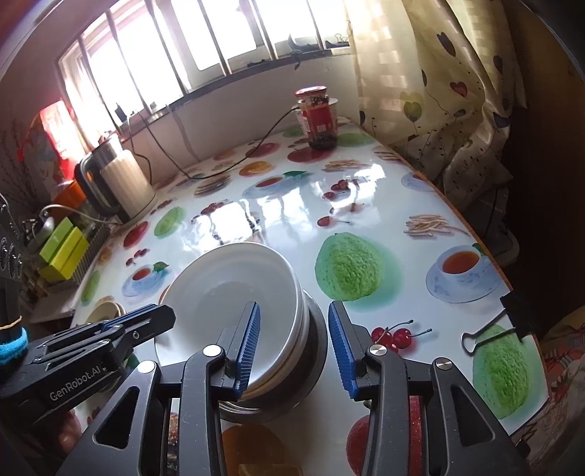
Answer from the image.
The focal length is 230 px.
Which one's further back, the surface at 263,241 or the surface at 468,141?
the surface at 468,141
Give me the range from the camera to the surface at 354,163. In millimetres, please.
371 mm
depth from camera for the surface at 266,377
In millimetres, please.
102 mm
How much distance lies between the surface at 292,342 and the surface at 296,126, point to point (millimetres)?
646 mm
Let me know the depth of the surface at 145,330. In millimetres, please.
115 mm
From the camera's point of view, is the surface at 292,342 or the surface at 296,126 farther away?
the surface at 296,126
In the actual world, the surface at 263,241 is how far from the surface at 266,377 (millimetres)?
209 mm
